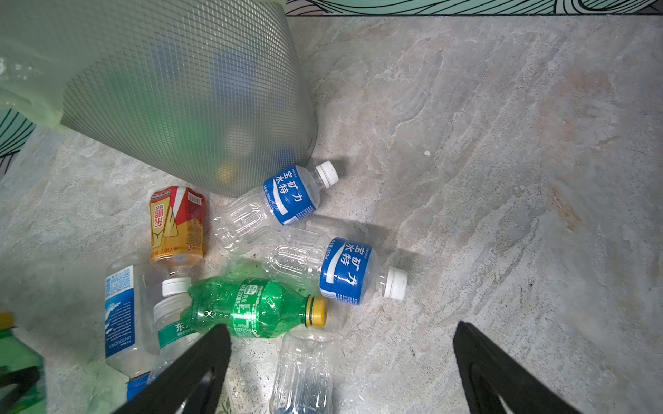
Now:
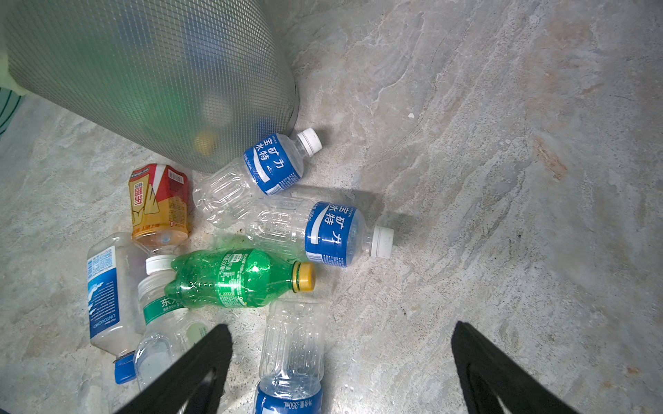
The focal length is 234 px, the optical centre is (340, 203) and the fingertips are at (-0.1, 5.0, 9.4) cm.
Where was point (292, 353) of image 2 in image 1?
[304, 393]
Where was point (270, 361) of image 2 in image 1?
[281, 398]
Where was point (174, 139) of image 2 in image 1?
[197, 167]
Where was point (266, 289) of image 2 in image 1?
[279, 322]
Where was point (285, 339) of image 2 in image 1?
[297, 378]
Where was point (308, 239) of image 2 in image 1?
[324, 276]
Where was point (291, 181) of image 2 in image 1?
[307, 213]
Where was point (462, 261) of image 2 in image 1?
[473, 306]
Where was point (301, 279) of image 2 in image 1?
[314, 315]
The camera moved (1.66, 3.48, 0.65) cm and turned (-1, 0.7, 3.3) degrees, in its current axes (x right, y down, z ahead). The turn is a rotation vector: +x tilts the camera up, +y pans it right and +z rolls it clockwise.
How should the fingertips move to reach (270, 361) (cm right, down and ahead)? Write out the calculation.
Match in image 1: (281, 398)
Lens distortion: small, but non-square pixels can throw off triangulation
Estimated depth ≈ 22.3 cm
Right of the camera ≈ -6.7 cm
Down from the camera ≈ 14.2 cm
From the fingertips = (right, down, depth) - fingertips = (-6.7, 14.2, 22.3) - (-0.1, 5.0, 9.4) = (-6.6, 9.2, 12.9) cm
Between the fingers? no
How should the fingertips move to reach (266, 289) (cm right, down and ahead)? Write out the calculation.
Match in image 1: (279, 322)
Lens distortion: small, but non-square pixels can throw off triangulation
Estimated depth ≈ 24.4 cm
Right of the camera ≈ -7.7 cm
Down from the camera ≈ 8.4 cm
From the fingertips = (right, down, depth) - fingertips = (-7.7, 8.4, 24.4) - (-0.1, 5.0, 9.4) = (-7.6, 3.4, 15.0) cm
Between the fingers? no
